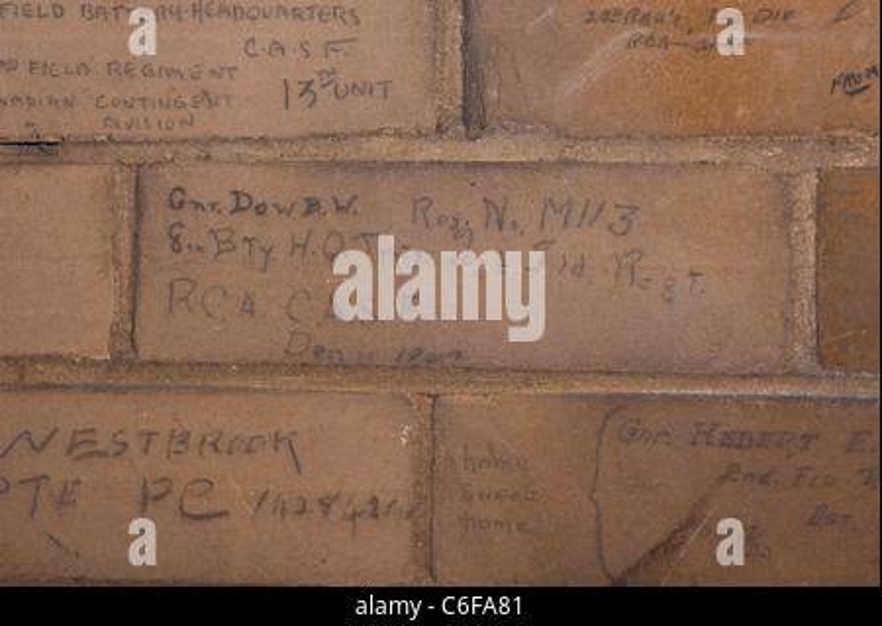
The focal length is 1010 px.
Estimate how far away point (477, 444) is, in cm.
34.6
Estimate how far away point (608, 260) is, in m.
0.342
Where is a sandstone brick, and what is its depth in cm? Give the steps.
Pixel: (583, 216)
Endpoints: (142, 258), (783, 269)
Size in pixels = sqrt((783 - 142)^2 + (269 - 258)^2) = 641 px
Physical size ≈ 21.8 cm
Distance from the camera = focal length * physical size / size in pixels = 1010 * 21.8 / 641 = 34.3 cm
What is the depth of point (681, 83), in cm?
34.0
